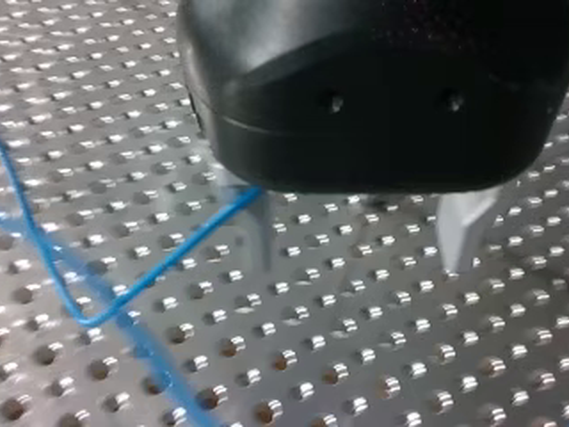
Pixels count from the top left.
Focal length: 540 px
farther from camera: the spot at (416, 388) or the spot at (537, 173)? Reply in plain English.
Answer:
Depth comparison of the spot at (416, 388) and the spot at (537, 173): the farther is the spot at (537, 173).
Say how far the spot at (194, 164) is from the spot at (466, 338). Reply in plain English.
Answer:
The 3D distance between the spot at (194, 164) and the spot at (466, 338) comes to 5.8 inches.
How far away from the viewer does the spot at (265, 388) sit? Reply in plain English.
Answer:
The z-distance from the camera to the spot at (265, 388) is 7.6 inches.
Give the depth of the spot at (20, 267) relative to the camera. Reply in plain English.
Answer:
The spot at (20, 267) has a depth from the camera of 8.6 inches.
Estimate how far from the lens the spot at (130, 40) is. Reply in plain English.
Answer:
The spot at (130, 40) has a depth from the camera of 12.9 inches.
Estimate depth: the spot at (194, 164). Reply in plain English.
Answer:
In camera coordinates, the spot at (194, 164) has a depth of 10.4 inches.
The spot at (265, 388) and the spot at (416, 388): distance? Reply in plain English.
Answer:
The distance from the spot at (265, 388) to the spot at (416, 388) is 2.2 inches.
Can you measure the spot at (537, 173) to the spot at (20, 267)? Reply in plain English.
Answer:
Straight-line distance, the spot at (537, 173) to the spot at (20, 267): 9.9 inches.
